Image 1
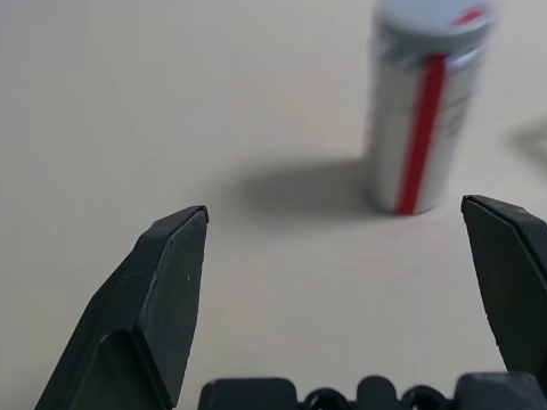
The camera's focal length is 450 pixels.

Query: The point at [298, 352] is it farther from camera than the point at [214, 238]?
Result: nope
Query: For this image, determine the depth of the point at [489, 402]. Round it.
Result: 6 centimeters
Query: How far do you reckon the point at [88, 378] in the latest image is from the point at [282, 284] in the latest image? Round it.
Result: 17 centimeters
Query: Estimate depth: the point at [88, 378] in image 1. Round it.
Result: 7 centimeters
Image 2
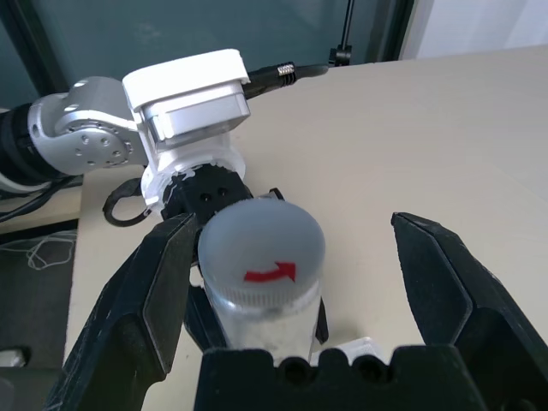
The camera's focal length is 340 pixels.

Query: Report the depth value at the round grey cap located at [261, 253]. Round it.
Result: 13 centimeters
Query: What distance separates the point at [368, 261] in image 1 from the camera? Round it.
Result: 24 centimeters
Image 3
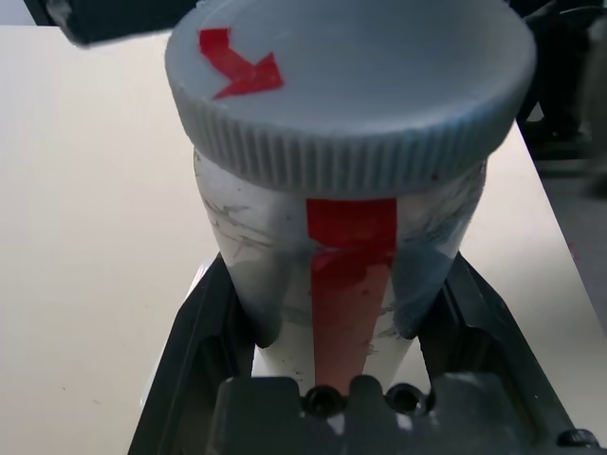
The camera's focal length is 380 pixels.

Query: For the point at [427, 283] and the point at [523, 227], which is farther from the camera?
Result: the point at [523, 227]
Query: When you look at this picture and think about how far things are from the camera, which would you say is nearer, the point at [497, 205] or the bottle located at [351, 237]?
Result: the bottle located at [351, 237]
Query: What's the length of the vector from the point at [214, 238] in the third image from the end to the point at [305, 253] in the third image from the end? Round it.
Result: 5 centimeters
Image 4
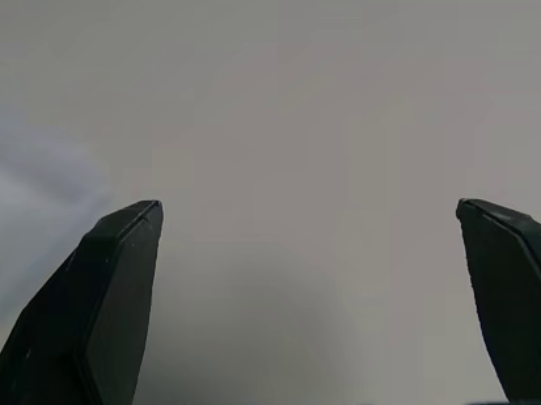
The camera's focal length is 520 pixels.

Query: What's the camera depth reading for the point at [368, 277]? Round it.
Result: 25 centimeters
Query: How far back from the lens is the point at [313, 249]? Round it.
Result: 26 centimeters
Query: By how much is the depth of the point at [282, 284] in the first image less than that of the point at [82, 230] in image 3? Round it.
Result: 7 centimeters
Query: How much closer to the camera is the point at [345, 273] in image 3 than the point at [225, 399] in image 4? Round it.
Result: 15 centimeters
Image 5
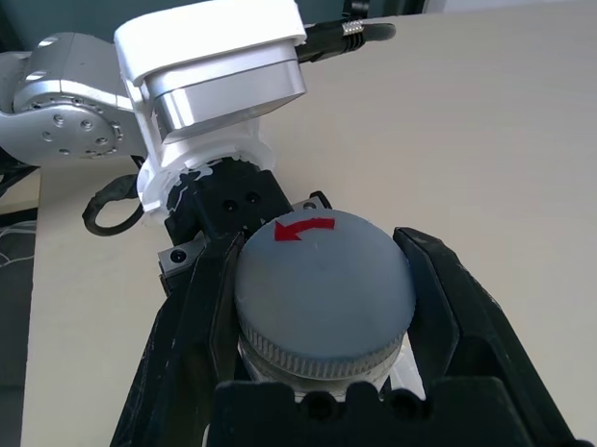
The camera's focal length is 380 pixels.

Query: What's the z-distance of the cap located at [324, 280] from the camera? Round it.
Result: 10 centimeters
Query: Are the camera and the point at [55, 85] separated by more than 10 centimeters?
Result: yep
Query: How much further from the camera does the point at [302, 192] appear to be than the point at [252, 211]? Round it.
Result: 26 centimeters
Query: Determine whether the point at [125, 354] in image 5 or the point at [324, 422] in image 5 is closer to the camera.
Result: the point at [324, 422] in image 5
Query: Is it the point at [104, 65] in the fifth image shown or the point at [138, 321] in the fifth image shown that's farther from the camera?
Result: the point at [138, 321] in the fifth image shown
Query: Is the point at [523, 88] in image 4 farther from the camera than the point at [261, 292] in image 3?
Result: yep
